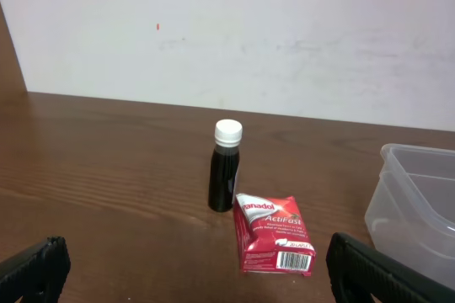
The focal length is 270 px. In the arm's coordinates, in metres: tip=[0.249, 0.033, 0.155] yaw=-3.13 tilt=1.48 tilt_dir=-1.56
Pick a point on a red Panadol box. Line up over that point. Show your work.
Red Panadol box: pixel (272, 234)
Going straight down, the gripper lands: below the image
Offset right in the image ≈ 0.084 m
Offset up in the image ≈ 0.122 m
Image right, in the arm's axes = (cos(yaw), sin(yaw)) = (cos(-3.13), sin(-3.13)) = (-1.000, -0.012)
Image up, in the arm's axes = (-sin(yaw), cos(yaw)) = (0.012, -1.000)
Move = offset right * image right + offset up * image up = 0.084 * (-1.000, -0.012) + 0.122 * (0.012, -1.000) = (-0.083, -0.123) m
New position = tip + move = (0.249, 0.033) + (-0.083, -0.123) = (0.166, -0.090) m
Length of the move = sqrt((-0.083)^2 + (-0.123)^2) = 0.148 m
Lined up already (within 0.02 m)? 0.148 >= 0.02, so no
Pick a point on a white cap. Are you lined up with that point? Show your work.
White cap: pixel (228, 132)
Going straight down, the gripper lands: below the image
Offset right in the image ≈ 0.042 m
Offset up in the image ≈ 0.201 m
Image right, in the arm's axes = (cos(yaw), sin(yaw)) = (cos(-3.13), sin(-3.13)) = (-1.000, -0.012)
Image up, in the arm's axes = (-sin(yaw), cos(yaw)) = (0.012, -1.000)
Move = offset right * image right + offset up * image up = 0.042 * (-1.000, -0.012) + 0.201 * (0.012, -1.000) = (-0.040, -0.202) m
New position = tip + move = (0.249, 0.033) + (-0.040, -0.202) = (0.209, -0.169) m
Length of the move = sqrt((-0.040)^2 + (-0.202)^2) = 0.206 m
Lined up (within 0.02 m)? 0.206 >= 0.02, so no
